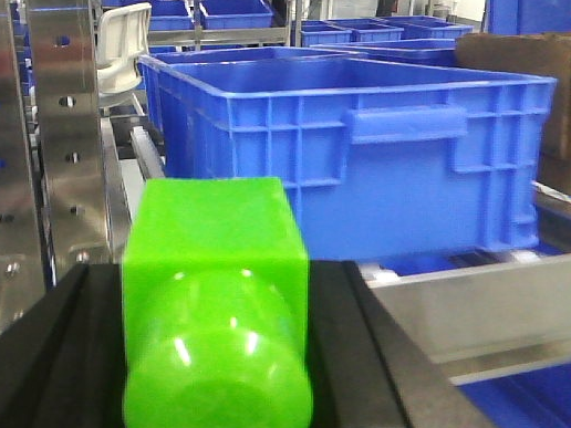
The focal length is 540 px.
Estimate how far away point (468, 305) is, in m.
0.44
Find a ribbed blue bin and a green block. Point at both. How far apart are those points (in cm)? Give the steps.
Ribbed blue bin: at (351, 134), depth ≈ 43.6 cm
Green block: at (215, 256), depth ≈ 8.8 cm
Offset across the image ≈ 11.7 cm
Depth offset = 43.6 - 8.8 = 34.8 cm
Total distance = sqrt(offset across the image^2 + depth offset^2) = sqrt(11.7^2 + 34.8^2) = 36.7 cm
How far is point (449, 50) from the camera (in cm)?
91.9
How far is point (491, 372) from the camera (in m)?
0.48
